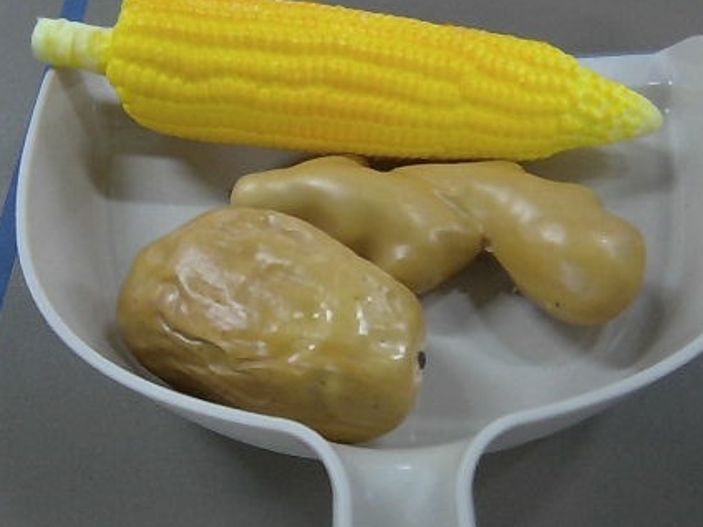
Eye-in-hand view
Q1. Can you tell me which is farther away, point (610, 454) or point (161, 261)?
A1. Point (610, 454)

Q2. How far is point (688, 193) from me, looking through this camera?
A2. 262 mm

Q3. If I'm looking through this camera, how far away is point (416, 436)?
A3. 236 mm

